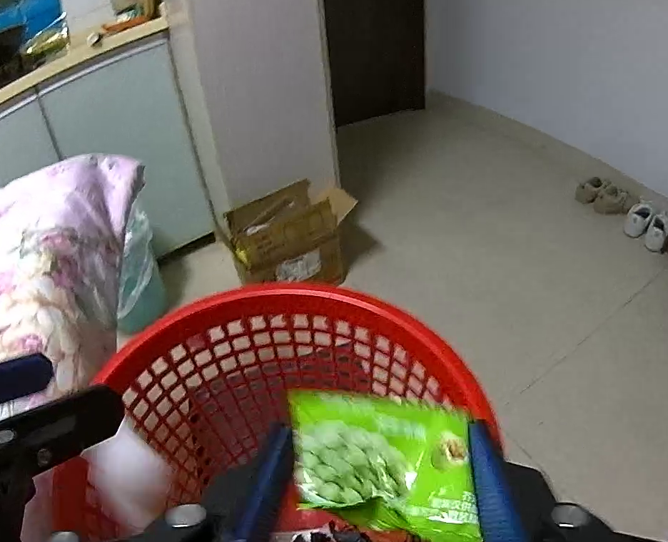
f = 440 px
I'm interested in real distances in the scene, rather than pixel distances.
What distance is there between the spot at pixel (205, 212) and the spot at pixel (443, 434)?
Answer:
138.1 cm
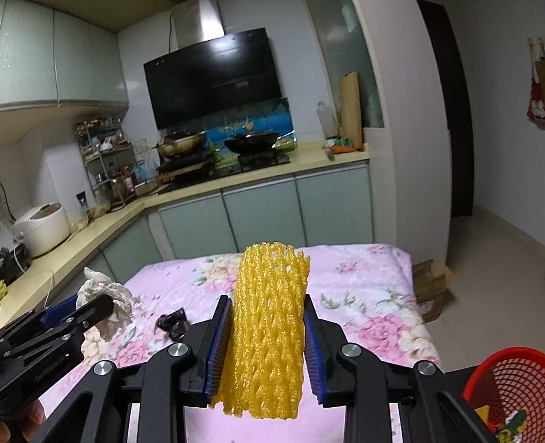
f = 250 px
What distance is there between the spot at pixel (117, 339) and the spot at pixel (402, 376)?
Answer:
50.4 cm
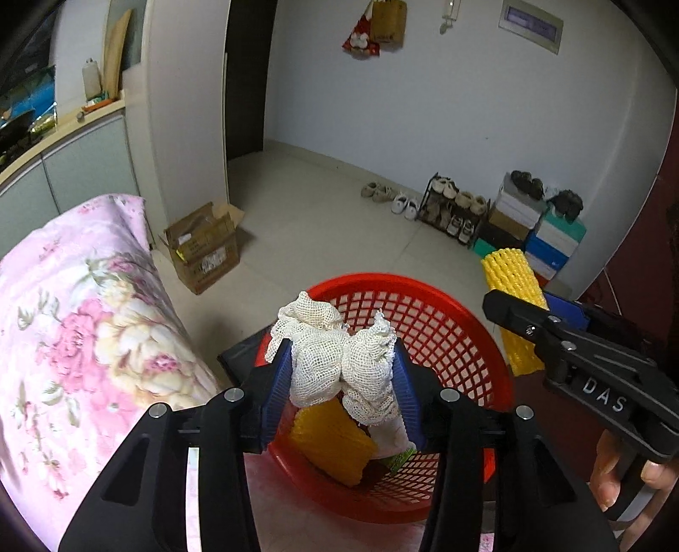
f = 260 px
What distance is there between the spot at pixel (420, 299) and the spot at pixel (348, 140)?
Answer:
184.3 cm
